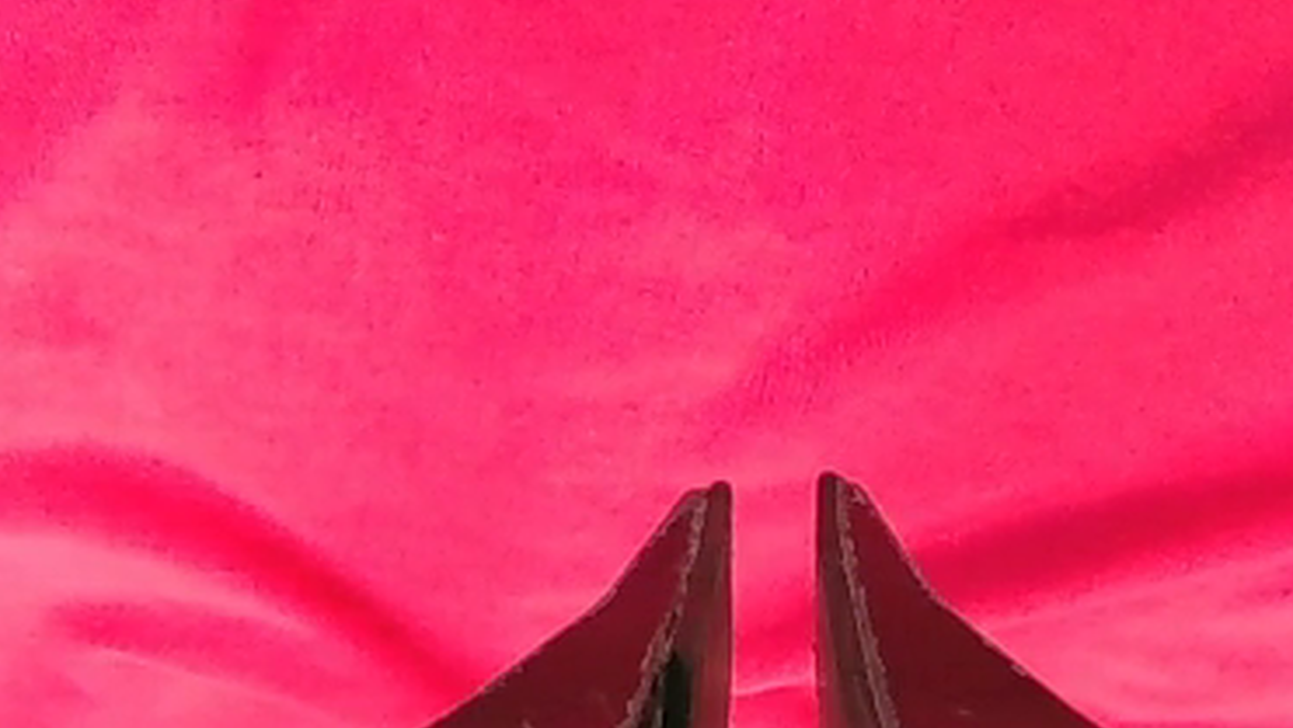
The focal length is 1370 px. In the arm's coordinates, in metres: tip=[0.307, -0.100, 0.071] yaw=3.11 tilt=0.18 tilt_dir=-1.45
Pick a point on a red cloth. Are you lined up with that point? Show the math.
Red cloth: at (371, 43)
Where the gripper would land: (782, 196)
Error right in the picture ≈ -0.054 m
Error up in the picture ≈ 0.024 m
Picture right, in the arm's axes = (cos(yaw), sin(yaw)) = (cos(3.11), sin(3.11)) = (-1.000, 0.032)
Picture up, in the arm's axes = (-sin(yaw), cos(yaw)) = (-0.032, -1.000)
Move = error right × picture right + error up × picture up = -0.054 × (-1.000, 0.032) + 0.024 × (-0.032, -1.000) = (0.053, -0.026) m
Target = tip + move = (0.307, -0.100) + (0.053, -0.026) = (0.360, -0.126) m
Distance to move = √(0.053² + (-0.026)²) = 0.059 m
Lined up (within 0.02 m)? 0.059 ≥ 0.02, so no
